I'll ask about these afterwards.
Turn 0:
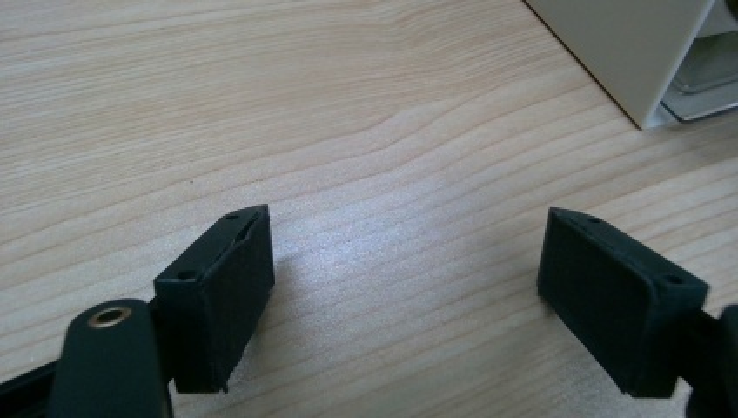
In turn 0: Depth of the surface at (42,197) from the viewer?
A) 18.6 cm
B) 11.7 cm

B)

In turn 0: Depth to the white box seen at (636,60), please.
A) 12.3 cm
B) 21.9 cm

A)

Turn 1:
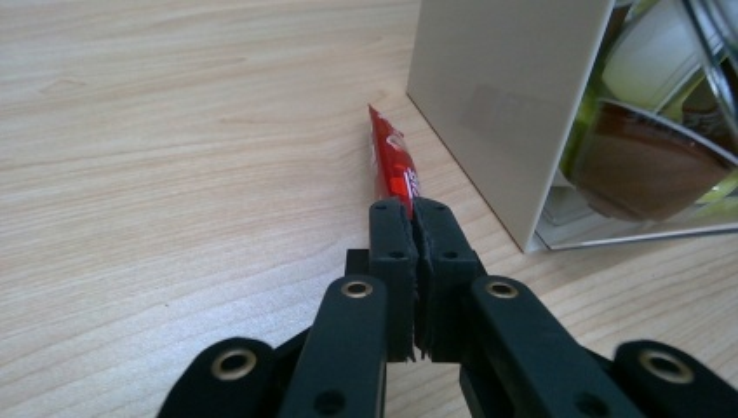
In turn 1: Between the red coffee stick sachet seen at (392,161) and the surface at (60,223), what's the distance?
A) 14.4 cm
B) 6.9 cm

A)

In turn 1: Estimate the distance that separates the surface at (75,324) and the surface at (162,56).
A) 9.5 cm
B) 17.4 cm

B)

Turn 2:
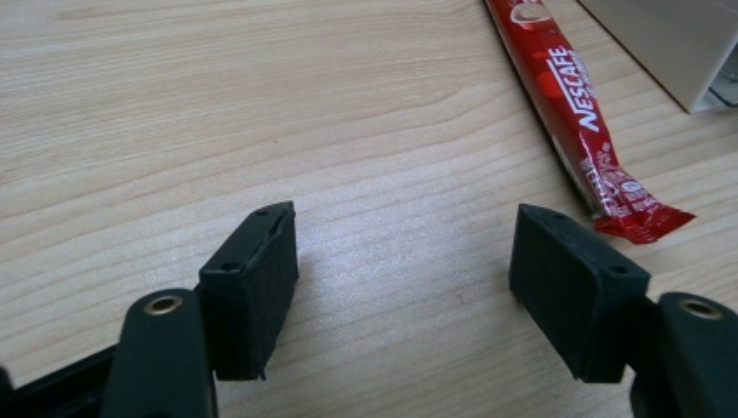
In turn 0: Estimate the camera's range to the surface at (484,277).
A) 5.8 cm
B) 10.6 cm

B)

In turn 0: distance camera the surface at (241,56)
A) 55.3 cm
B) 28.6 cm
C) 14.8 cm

C)

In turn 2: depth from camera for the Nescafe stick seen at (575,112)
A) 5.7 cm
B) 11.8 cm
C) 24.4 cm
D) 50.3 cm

B)

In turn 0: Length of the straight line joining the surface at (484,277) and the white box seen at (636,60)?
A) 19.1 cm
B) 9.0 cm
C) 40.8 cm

B)

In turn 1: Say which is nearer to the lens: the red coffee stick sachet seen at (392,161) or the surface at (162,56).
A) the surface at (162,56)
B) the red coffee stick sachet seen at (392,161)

B)

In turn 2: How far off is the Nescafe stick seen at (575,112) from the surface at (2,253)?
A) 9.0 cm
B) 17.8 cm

B)

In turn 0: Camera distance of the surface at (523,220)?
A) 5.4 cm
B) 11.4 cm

B)

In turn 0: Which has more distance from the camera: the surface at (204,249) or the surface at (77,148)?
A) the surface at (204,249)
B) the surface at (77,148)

B)

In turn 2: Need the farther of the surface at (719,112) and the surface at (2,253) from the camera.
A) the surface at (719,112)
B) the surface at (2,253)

A)

